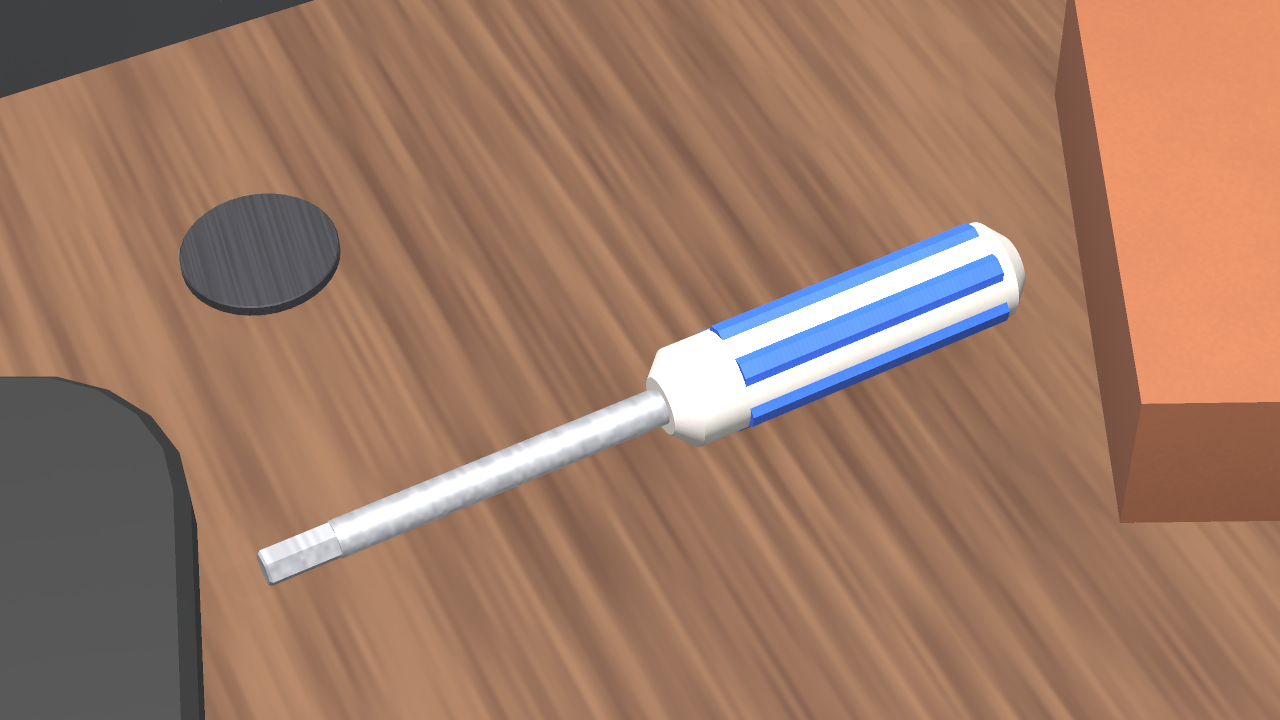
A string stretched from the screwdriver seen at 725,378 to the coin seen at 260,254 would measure 8cm.
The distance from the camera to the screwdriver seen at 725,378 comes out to 36cm.
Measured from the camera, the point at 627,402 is 36cm away.
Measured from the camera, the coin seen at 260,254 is 39cm away.
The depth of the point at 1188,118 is 37cm.
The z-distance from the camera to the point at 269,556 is 34cm.
